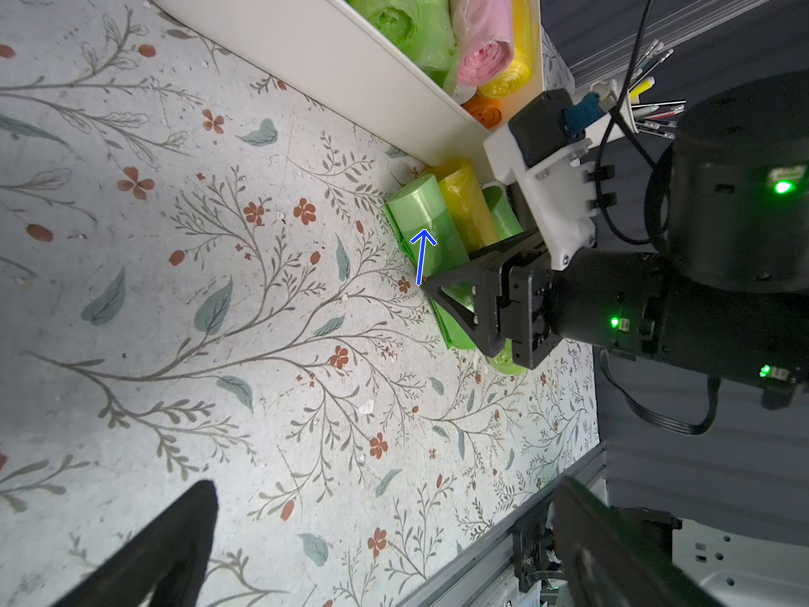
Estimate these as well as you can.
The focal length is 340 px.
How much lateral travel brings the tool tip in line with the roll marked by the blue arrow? Right: 3.4 centimetres.
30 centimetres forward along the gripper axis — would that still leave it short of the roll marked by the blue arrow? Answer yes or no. No.
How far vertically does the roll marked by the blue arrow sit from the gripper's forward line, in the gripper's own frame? Up: 1.5 centimetres.
